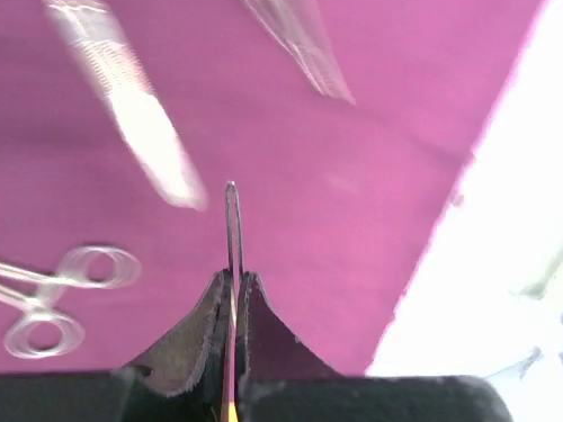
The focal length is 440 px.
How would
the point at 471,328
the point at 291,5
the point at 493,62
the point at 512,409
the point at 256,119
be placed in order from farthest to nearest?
the point at 512,409 > the point at 471,328 > the point at 493,62 > the point at 256,119 > the point at 291,5

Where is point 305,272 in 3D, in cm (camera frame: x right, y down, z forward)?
(1.5, 4.0, 28.4)

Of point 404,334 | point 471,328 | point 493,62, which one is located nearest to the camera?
point 493,62

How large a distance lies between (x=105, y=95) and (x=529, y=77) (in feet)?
0.897

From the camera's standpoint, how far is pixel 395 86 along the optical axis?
235 millimetres

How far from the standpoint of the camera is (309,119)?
8.58 inches

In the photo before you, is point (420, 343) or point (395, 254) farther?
point (420, 343)

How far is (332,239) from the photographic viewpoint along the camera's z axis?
0.915 ft

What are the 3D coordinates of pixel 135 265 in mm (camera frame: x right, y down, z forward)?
(-71, 26, 211)

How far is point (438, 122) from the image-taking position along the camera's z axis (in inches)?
10.62

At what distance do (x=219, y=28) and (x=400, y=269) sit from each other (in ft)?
0.786

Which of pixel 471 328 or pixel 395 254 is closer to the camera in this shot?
pixel 395 254

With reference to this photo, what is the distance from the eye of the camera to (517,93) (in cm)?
30.0

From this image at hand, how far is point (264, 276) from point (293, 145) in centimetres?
8.5

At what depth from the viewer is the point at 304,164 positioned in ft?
0.763

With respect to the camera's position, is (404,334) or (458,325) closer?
(404,334)

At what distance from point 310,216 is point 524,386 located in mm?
752

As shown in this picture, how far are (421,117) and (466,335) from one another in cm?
34.3

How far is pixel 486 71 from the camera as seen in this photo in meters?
0.269

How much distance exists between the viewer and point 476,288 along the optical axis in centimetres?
44.9

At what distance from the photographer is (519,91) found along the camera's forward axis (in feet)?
0.983

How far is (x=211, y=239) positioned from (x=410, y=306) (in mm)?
233

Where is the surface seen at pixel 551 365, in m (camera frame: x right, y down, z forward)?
(0.463, 0.265, 0.770)
